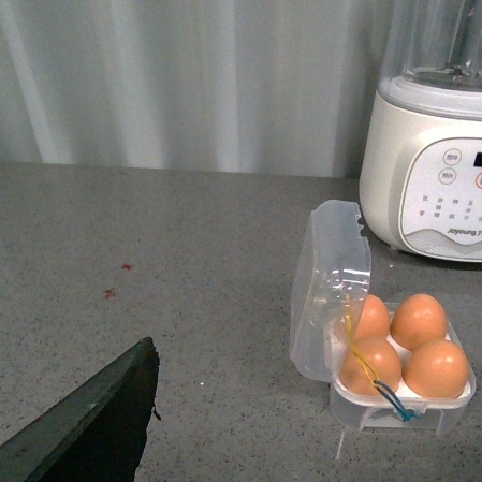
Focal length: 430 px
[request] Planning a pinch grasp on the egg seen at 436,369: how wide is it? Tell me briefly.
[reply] Something like 40 mm.
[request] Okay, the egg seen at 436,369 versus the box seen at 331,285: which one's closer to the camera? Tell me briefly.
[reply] The box, I think.
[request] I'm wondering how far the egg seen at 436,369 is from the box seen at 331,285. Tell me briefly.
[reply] Estimated: 100 mm.
